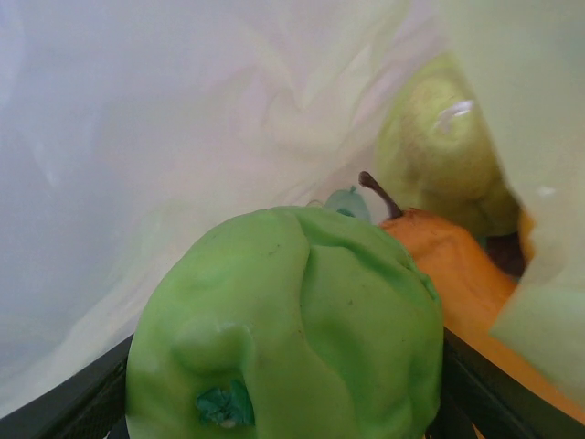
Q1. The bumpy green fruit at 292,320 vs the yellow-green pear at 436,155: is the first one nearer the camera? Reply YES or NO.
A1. YES

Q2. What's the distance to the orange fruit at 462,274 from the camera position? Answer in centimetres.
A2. 10.3 cm

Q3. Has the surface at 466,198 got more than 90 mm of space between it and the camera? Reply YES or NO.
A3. YES

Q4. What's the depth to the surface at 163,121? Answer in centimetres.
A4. 33.0 cm

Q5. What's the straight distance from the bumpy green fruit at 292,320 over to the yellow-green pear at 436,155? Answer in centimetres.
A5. 6.5 cm

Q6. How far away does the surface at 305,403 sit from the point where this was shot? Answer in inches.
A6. 2.6 in

